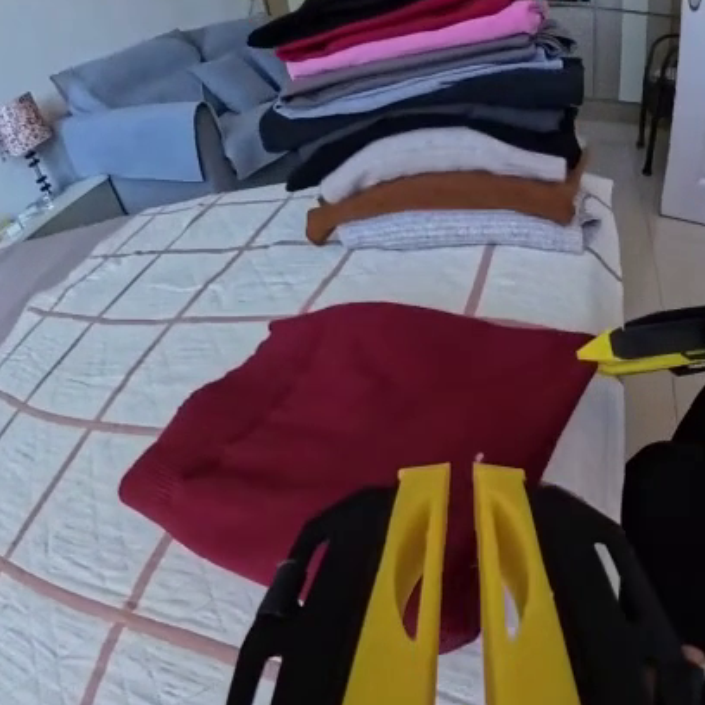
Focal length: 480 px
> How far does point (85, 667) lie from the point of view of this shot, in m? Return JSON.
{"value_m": 0.32}
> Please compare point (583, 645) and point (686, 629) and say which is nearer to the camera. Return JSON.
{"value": "point (583, 645)"}
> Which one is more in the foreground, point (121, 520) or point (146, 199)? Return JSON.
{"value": "point (121, 520)"}
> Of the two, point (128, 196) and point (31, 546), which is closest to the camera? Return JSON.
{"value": "point (31, 546)"}
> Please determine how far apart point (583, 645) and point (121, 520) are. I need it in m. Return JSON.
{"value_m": 0.47}
